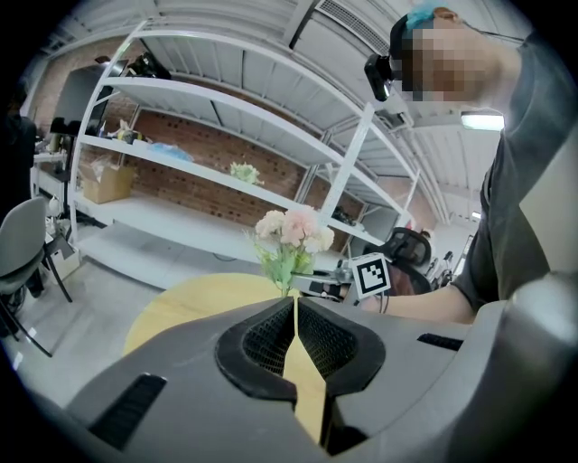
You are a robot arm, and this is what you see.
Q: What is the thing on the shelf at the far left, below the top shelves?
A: It is an open brown cardboard box with some items in it.
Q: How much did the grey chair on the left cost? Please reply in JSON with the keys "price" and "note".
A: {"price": null, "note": "The photo doesn't show what the chair cost, so I can't tell."}
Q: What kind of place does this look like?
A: It looks like an indoor workshop or lab with white shelving and a brick wall.
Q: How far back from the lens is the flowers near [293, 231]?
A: Maybe 23.5 cm.
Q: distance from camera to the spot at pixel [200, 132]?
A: The camera is 98.3 cm from the spot at pixel [200, 132].
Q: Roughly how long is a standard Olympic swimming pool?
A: 50 metres
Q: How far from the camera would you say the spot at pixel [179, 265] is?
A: Maybe 97.4 cm.
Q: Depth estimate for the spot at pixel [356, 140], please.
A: Maybe 82.0 cm.
